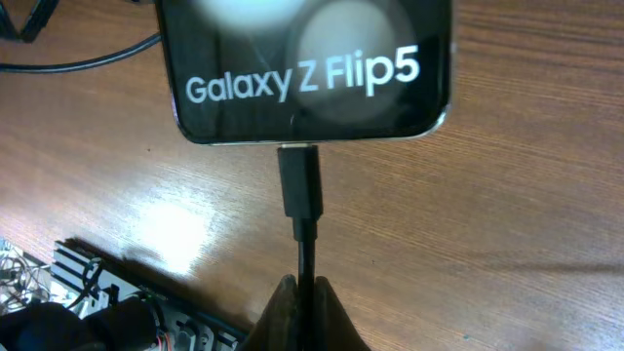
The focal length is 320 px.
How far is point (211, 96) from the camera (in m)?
0.073
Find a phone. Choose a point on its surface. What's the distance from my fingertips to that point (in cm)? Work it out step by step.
Where the fingertips would meet: pixel (308, 290), depth: about 9.5 cm
Phone: pixel (295, 71), depth: about 6.7 cm
Ahead = object depth - fingertip depth = 6.7 - 9.5 = -2.8 cm
Right of the fingertips: about -0.3 cm
Down from the fingertips: about -5.7 cm
Total distance = sqrt(ahead^2 + right^2 + down^2) = sqrt((-2.8)^2 + (-0.3)^2 + (-5.7)^2) = 6.4 cm
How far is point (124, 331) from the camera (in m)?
0.328
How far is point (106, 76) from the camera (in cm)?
43.4
